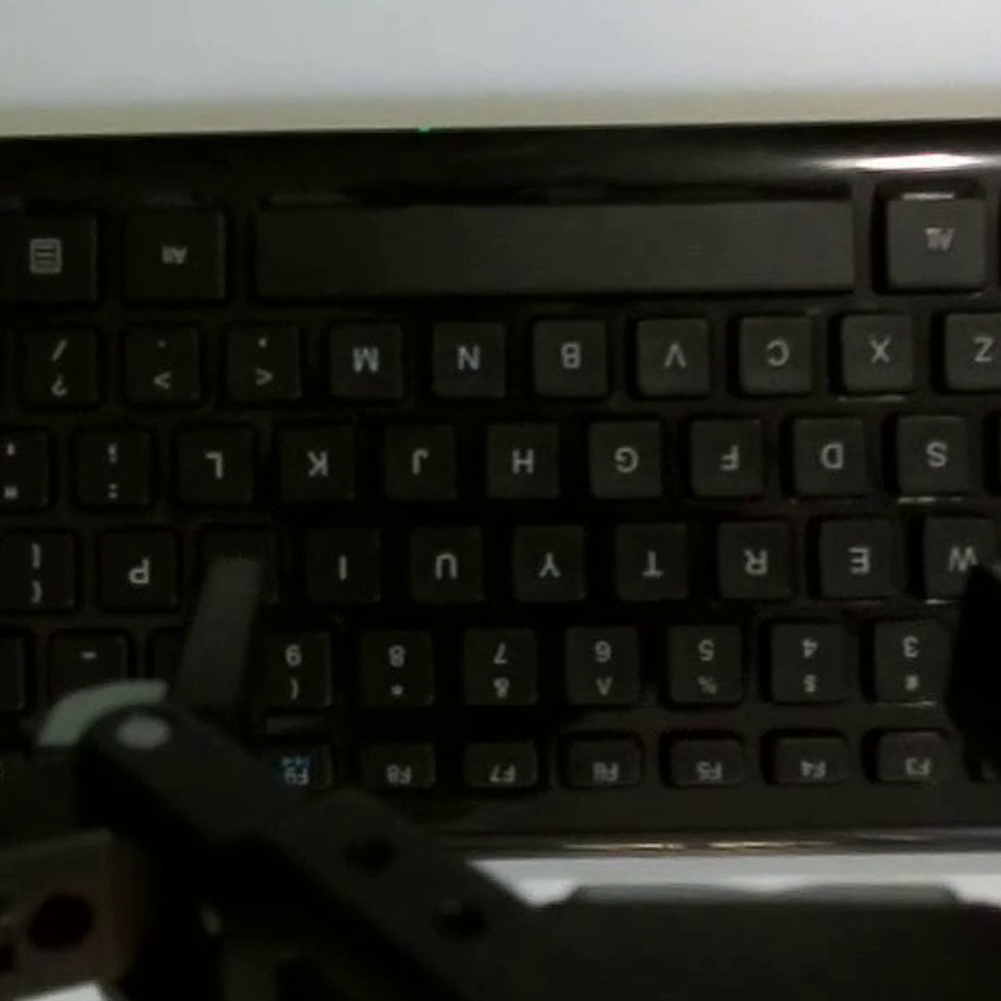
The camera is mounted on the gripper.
Prompt: What distance separates the space bar at (744, 245) from the camera?
(A) 15.6 centimeters
(B) 23.5 centimeters
Response: B

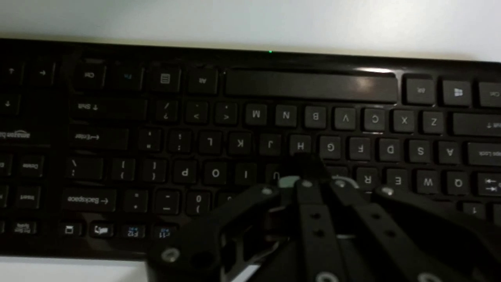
Prompt: What distance separates the keyboard at (146, 128) from the camera?
(A) 12.6 centimeters
(B) 18.0 centimeters
Response: B

